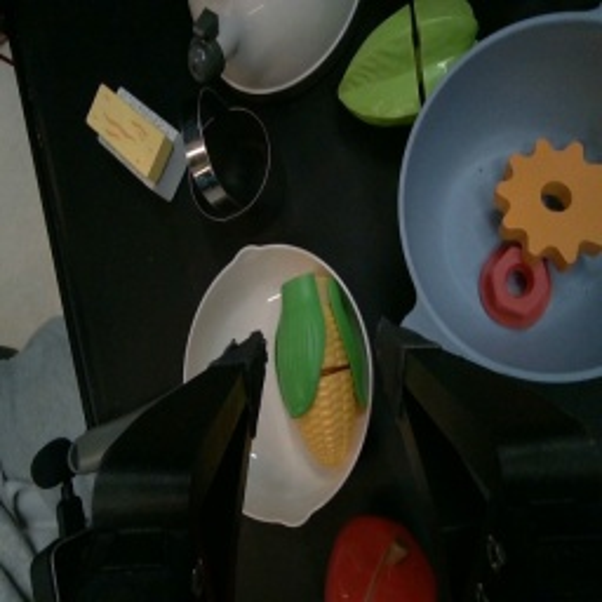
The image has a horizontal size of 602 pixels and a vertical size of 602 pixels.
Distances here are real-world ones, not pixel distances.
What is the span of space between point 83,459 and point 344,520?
163 mm

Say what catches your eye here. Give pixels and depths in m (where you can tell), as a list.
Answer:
- corn (328, 368): 0.199 m
- red pepper (389, 558): 0.173 m
- red ring (511, 283)
- blue bowl (447, 189): 0.212 m
- white bowl (231, 330): 0.248 m
- orange gear (553, 201): 0.193 m

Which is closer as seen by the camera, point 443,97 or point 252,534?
point 443,97

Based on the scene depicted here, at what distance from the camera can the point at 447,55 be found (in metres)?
0.197

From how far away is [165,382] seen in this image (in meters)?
0.265

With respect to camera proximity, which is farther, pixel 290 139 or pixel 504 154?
pixel 290 139

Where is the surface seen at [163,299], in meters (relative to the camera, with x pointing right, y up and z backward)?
(-0.104, 0.000, -0.276)

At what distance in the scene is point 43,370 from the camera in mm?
328

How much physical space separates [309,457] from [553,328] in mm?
142

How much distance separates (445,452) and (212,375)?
0.072 metres

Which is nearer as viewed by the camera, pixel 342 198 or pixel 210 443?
pixel 210 443

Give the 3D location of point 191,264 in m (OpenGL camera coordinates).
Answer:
(-0.082, 0.019, -0.272)

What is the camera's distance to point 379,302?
0.736ft

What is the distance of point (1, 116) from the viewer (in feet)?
1.219

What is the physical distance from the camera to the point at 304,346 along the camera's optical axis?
0.651ft

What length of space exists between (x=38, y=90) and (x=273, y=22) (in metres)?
0.277

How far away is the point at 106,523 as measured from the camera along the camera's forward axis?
0.070 metres

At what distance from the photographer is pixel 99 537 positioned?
70mm
